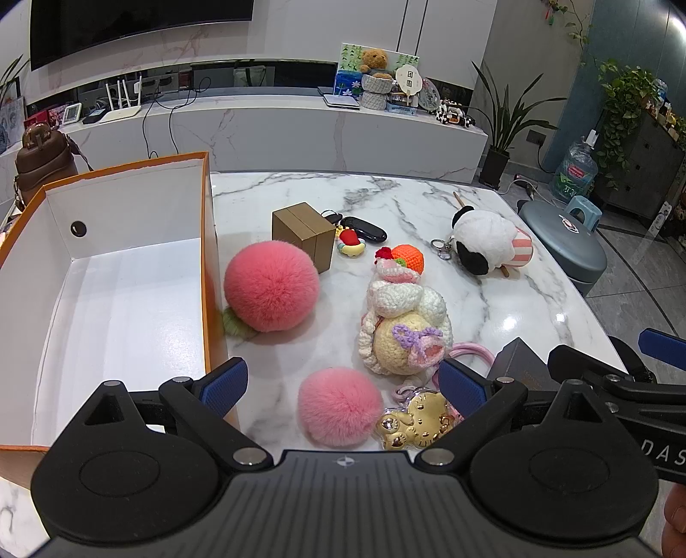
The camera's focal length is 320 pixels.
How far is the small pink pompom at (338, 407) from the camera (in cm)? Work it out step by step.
Actual size ~ 6.0 cm
Opposite edges: (298, 407), (383, 407)
Apparent size = 383 - 298 = 85 px
Depth = focal length * actual size / apparent size = 320 * 6.0 / 85 = 22.6 cm
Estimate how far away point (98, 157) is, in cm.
106.0
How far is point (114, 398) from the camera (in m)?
0.07
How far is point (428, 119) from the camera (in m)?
1.35
